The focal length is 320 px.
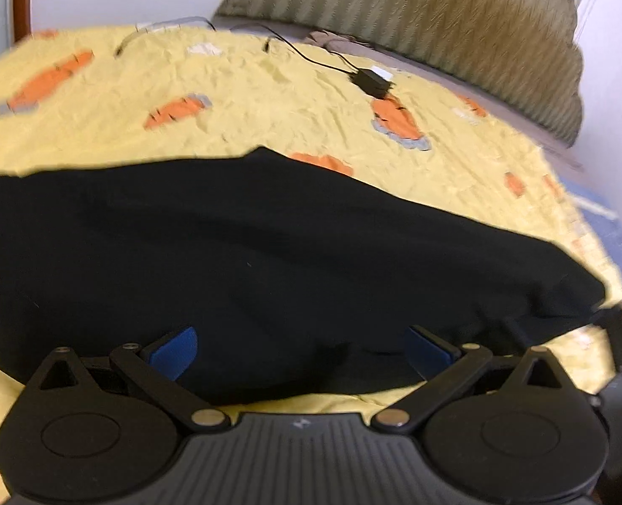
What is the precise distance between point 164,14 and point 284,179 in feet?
3.198

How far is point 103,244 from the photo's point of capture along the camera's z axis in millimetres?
199

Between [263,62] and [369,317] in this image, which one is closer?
[369,317]

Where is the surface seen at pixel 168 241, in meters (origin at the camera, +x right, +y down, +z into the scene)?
(-0.107, -0.008, 0.219)

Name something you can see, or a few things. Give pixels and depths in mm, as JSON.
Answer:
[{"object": "adapter", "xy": [373, 83], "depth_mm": 532}, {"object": "striped green cushion", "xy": [436, 30], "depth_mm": 916}, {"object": "black pants", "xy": [247, 258], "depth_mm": 231}, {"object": "yellow blanket", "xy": [268, 98], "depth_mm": 403}]

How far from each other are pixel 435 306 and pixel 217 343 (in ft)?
0.599

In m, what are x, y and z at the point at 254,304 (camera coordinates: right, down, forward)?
(-0.038, 0.035, 0.209)

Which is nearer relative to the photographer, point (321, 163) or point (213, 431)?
point (213, 431)

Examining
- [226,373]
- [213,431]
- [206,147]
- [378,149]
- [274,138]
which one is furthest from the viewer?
[378,149]

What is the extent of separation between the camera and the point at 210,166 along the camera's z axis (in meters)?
0.265

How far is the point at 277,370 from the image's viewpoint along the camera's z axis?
18.5cm

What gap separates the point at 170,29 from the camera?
1.678ft

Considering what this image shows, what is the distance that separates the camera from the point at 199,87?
14.96 inches

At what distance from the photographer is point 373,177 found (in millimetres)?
356

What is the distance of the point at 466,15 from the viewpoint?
0.851 meters

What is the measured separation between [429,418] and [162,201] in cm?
24.4

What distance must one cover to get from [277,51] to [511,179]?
0.534 metres

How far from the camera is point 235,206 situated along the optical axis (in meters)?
0.255
